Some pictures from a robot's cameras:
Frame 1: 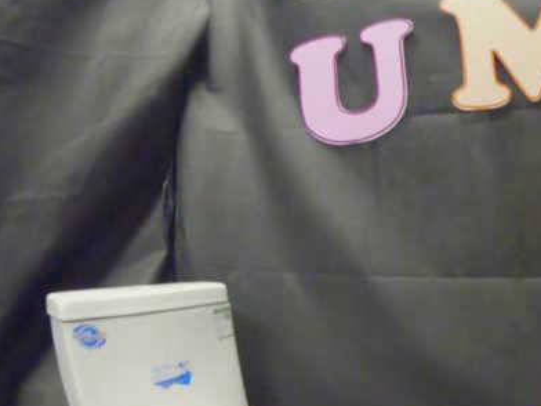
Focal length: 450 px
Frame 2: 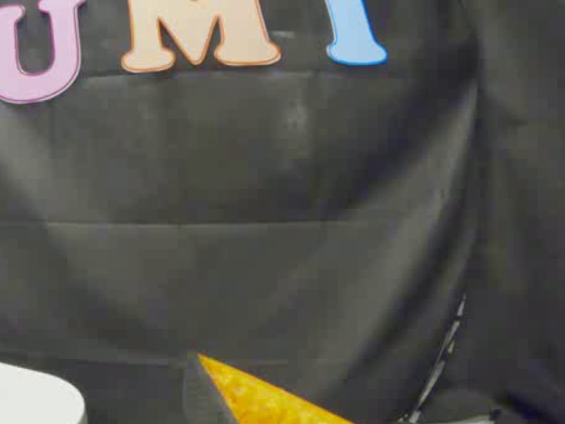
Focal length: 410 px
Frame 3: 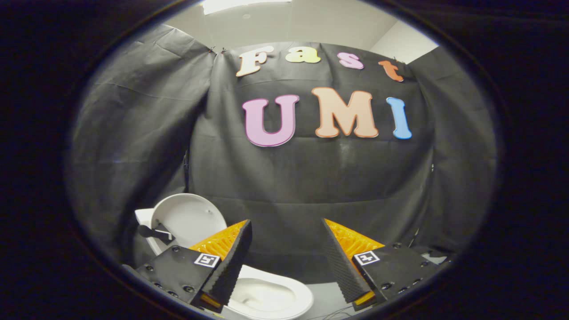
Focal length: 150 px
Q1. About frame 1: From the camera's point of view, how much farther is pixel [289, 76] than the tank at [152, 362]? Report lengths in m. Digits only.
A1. 0.292

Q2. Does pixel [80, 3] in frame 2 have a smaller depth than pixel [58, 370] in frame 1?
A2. Yes.

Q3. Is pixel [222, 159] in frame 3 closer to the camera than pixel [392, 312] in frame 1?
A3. Yes.

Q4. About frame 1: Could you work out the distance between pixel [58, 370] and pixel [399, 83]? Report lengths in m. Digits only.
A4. 0.993

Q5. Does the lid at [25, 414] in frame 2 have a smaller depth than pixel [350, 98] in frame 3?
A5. Yes.

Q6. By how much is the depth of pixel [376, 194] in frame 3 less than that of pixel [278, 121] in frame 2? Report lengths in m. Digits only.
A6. 0.214

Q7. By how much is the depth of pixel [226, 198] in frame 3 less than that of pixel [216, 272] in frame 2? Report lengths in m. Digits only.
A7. 0.182

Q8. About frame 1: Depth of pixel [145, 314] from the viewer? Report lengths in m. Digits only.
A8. 0.752

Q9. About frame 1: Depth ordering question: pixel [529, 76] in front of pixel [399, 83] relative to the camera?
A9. Yes.

